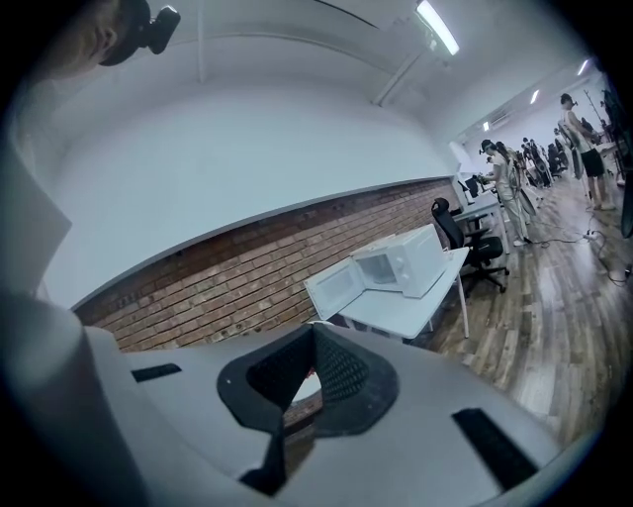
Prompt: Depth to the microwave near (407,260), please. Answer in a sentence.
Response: The camera sees the microwave near (407,260) at a depth of 0.553 m.

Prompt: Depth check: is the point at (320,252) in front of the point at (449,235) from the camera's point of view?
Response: Yes

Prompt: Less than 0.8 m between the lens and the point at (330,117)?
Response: No

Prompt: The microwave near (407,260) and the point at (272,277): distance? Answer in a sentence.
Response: The actual distance between the microwave near (407,260) and the point at (272,277) is close to 0.727 m.

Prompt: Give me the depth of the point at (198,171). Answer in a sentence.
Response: From where the picture was taken, the point at (198,171) is about 0.659 m away.

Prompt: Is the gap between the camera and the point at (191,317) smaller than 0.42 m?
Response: No

